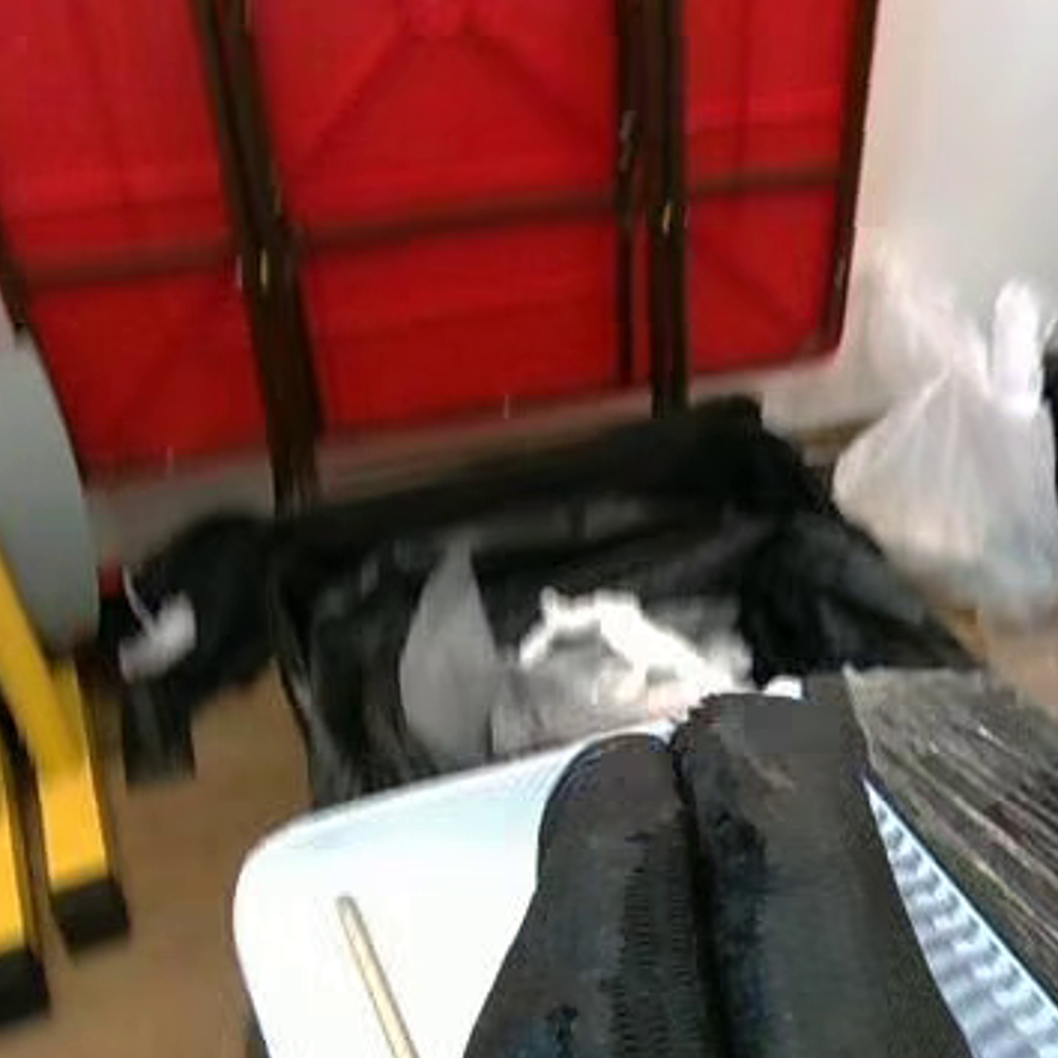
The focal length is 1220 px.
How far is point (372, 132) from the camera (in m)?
1.097
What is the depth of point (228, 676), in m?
1.242
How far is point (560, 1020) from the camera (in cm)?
6.9
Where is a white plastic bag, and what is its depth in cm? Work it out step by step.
Pixel: (948, 479)
Endpoints: (938, 592), (987, 328)
Size in the image = √((987 - 938)² + (592 - 328)²) = 269 px
True size ≈ 29.0 cm
Depth = focal length · true size / size in the image = 1220 · 29.0 / 269 = 131.5 cm
